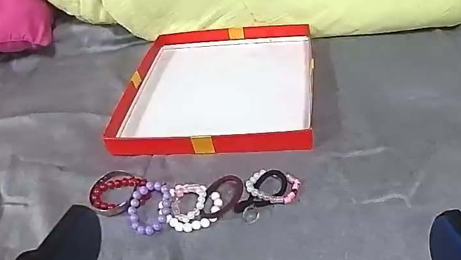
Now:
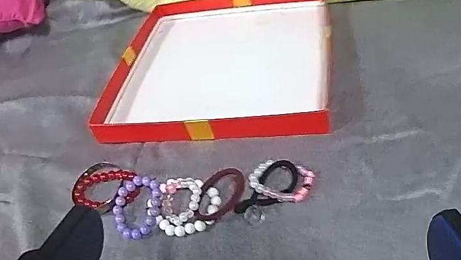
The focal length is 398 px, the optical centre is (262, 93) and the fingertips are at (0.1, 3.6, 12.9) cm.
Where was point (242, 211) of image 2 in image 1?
[240, 210]
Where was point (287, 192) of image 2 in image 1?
[278, 195]
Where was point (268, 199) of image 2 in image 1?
[262, 201]
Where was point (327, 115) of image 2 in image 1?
[311, 134]
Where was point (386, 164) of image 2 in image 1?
[359, 174]
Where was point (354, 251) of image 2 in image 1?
[333, 244]
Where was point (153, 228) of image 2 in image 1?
[164, 225]
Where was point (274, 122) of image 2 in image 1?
[266, 139]
